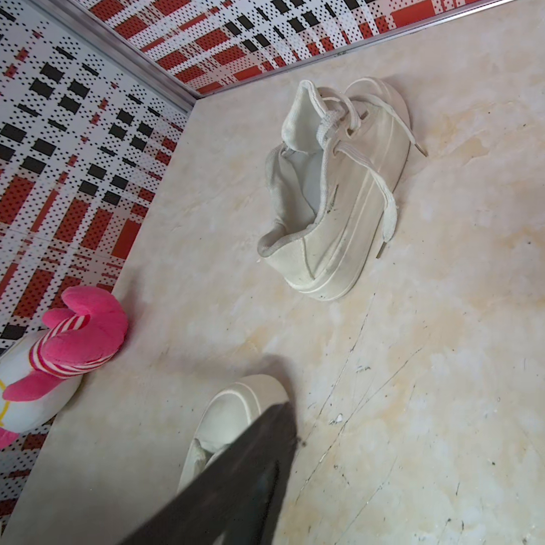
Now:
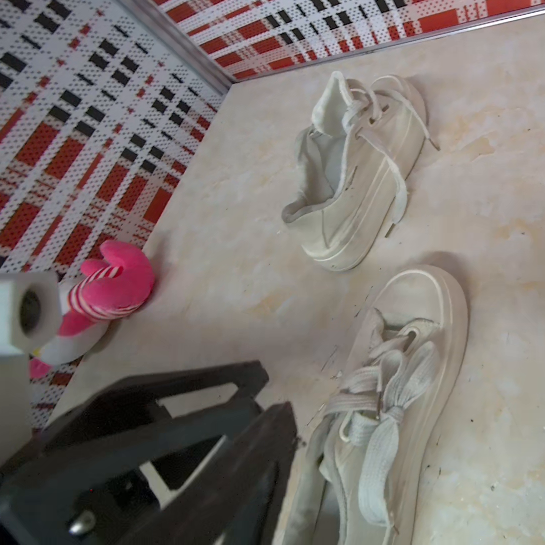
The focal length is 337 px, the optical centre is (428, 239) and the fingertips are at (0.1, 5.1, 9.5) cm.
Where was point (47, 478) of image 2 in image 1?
out of view
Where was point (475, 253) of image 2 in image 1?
[478, 269]
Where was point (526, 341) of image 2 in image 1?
out of view
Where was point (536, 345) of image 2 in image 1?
out of view
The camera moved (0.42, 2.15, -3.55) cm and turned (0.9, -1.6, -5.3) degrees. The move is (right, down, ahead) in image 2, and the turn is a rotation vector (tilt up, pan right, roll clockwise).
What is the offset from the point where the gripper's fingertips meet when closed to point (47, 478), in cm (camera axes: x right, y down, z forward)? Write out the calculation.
In image 1: out of view, so can't triangulate
Estimated depth ≈ 12.3 cm
Right of the camera ≈ -14.0 cm
Down from the camera ≈ 8.1 cm
From the fingertips = (right, down, depth) − fingertips = (-14.0, 8.1, 12.3) − (0.1, 5.1, 9.5) = (-14.1, 3.0, 2.8) cm
Between the fingers? no
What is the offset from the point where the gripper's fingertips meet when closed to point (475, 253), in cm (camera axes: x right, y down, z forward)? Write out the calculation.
In image 1: (478, 269)
Lens distortion: small
With the camera's turn undone = (478, 269) rotated by (-0.9, 1.6, 5.3) degrees = (484, 279)
Parallax in y = 279 − 253 = 26 px
Pixels from centre = 279 − 239 = 40 px
Depth = (focal length × move down − pixels from centre × move ahead) / parallax = (337 × 2.15 − 40 × (-3.55)) / 26 = (724.55 − (-142)) / 26 = 866.55 / 26 = 33.3 cm
Right of the camera = (x − centre x) × depth / focal length = (475 − 428) × 33.3 / 337 = 4.6 cm
Down from the camera = (y − centre y) × depth / focal length = (253 − 239) × 33.3 / 337 = 1.4 cm
From the fingertips = (right, down, depth) − fingertips = (4.6, 1.4, 33.3) − (0.1, 5.1, 9.5) = (4.5, -3.7, 23.8) cm
Between the fingers? no
